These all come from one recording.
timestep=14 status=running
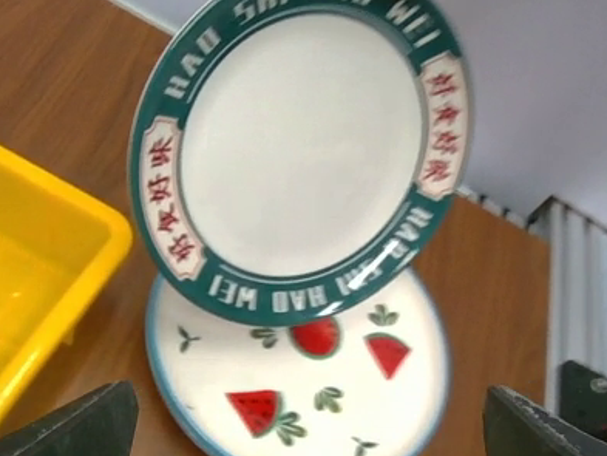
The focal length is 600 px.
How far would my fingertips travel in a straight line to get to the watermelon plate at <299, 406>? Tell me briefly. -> About 9.4 inches.
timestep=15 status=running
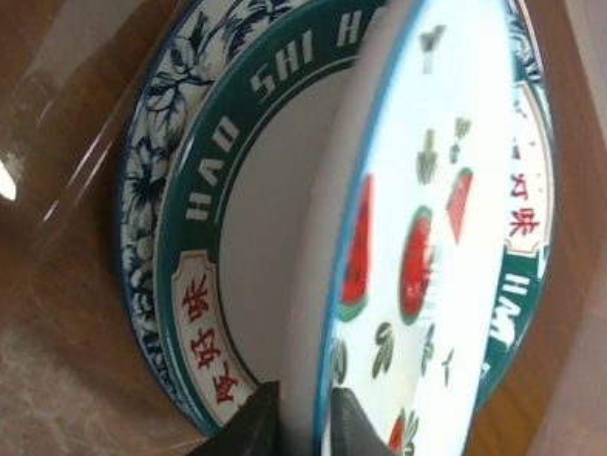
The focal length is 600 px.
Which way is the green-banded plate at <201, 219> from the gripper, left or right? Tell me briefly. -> Left for the green-banded plate at <201, 219>.
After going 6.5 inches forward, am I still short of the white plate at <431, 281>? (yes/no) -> No.
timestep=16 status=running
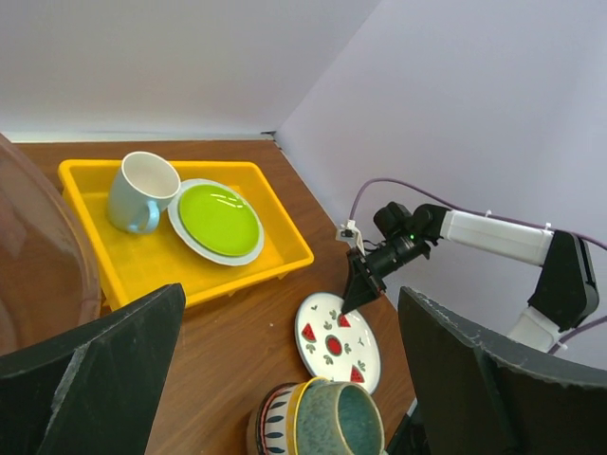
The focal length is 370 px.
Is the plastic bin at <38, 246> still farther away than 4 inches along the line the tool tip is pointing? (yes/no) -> Yes.
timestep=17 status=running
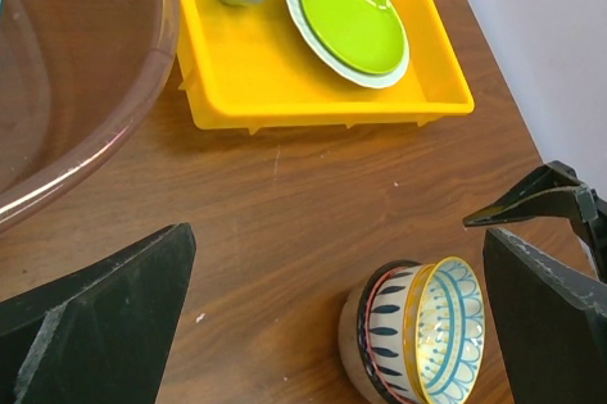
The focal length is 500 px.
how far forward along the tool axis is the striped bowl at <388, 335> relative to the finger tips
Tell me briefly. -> Roughly 2.7 inches ahead of the tips.
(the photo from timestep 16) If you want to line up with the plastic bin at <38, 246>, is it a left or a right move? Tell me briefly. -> Left for the plastic bin at <38, 246>.
